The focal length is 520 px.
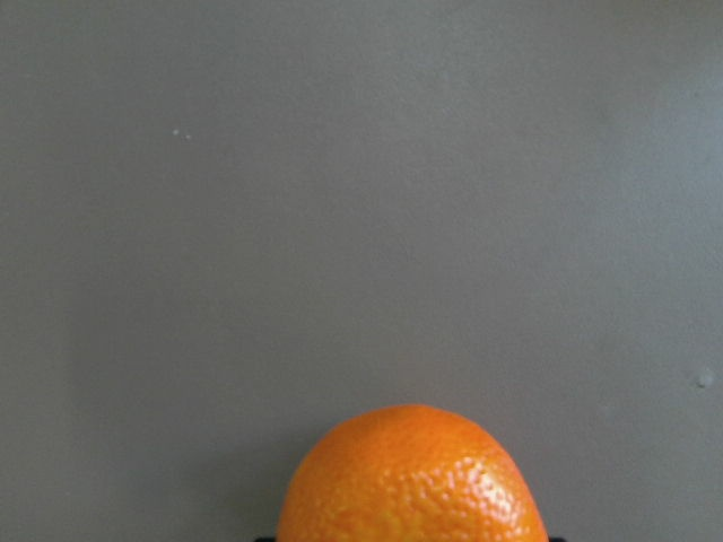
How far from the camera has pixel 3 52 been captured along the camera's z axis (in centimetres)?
21.3

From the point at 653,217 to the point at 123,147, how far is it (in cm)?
20.6

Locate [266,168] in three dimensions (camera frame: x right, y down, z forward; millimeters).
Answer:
(-38, -39, 203)

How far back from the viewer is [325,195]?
201mm

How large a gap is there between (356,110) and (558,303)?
107 mm

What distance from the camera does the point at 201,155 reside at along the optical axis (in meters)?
0.20

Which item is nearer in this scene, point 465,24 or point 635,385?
point 635,385

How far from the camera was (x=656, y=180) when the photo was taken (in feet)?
0.65

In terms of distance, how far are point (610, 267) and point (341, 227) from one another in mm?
102

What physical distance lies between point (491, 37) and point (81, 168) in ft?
0.56

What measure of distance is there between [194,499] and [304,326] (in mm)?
72

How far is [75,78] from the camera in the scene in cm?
21.1

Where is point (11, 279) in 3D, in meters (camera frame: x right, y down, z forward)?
(-0.135, 0.004, 0.200)

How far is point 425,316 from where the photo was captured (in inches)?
7.64

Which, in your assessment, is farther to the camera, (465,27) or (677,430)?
(465,27)

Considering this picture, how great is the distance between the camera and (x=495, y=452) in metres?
0.15

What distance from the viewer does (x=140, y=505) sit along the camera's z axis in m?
0.19

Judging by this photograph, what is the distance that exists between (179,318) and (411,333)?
0.09m

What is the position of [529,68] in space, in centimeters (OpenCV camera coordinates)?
(6.6, -8.0, 20.7)

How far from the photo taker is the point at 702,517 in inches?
7.16
